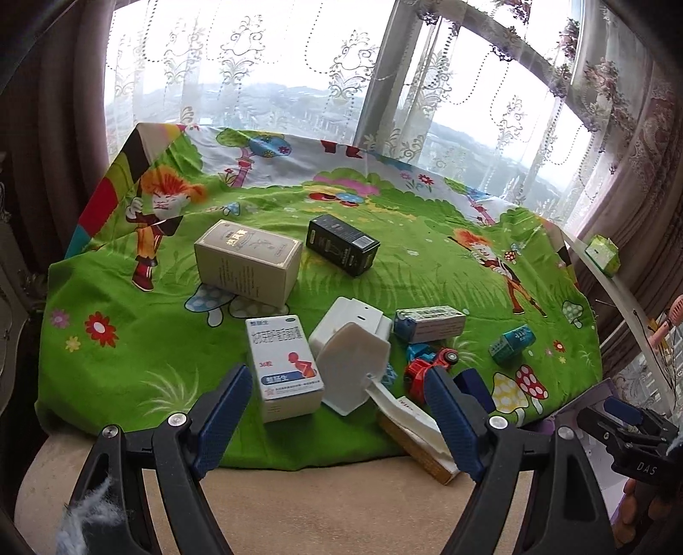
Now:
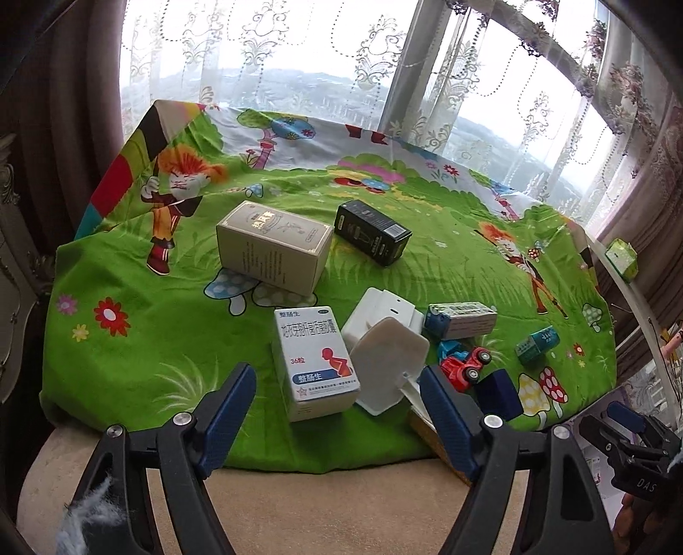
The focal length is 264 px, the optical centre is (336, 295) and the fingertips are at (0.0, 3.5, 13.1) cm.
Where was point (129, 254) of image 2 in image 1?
[115, 272]
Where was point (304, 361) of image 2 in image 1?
[271, 364]
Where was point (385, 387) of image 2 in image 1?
[353, 389]
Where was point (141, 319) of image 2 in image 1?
[128, 331]
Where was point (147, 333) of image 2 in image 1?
[133, 344]
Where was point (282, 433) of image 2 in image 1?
[257, 432]
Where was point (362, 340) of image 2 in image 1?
[327, 345]
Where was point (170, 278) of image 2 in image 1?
[154, 294]
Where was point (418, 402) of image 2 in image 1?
[385, 402]
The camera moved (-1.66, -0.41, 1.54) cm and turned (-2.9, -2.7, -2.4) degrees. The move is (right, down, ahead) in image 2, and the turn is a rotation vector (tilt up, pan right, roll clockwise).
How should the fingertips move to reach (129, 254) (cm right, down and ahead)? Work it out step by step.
Match in image 1: (115, 272)
Lens distortion: too large to triangulate
Estimated depth ≈ 18.6 cm
Right of the camera ≈ -19.2 cm
Down from the camera ≈ -3.8 cm
Offset = (right, down, depth) - fingertips = (-19.2, -3.8, 18.6) - (0.0, 3.5, 13.1) = (-19.2, -7.3, 5.5) cm
Would closing now pinch that exact spot? no
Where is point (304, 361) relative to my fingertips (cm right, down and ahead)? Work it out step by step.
Match in image 1: (271, 364)
Lens distortion: small
Without the rotation = (271, 364) rotated by (2.9, 2.7, 2.4) degrees = (282, 347)
Parallax in x = 282 - 304 = -22 px
Pixels from centre = 282 - 336 = -54 px
Depth = (focal length * move right - pixels from centre * move ahead) / parallax = (264 * (-1.66) - (-54) * 1.54) / (-22) = (-438.24 - (-83.16)) / (-22) = -355.08 / (-22) = 16.1 cm
Right of the camera = (x - centre x) * depth / focal length = (304 - 336) * 16.1 / 264 = -2.0 cm
Down from the camera = (y - centre y) * depth / focal length = (361 - 295) * 16.1 / 264 = 4.0 cm
Offset = (right, down, depth) - fingertips = (-2.0, 4.0, 16.1) - (0.0, 3.5, 13.1) = (-2.0, 0.5, 3.0) cm
Would closing now pinch that exact spot? no
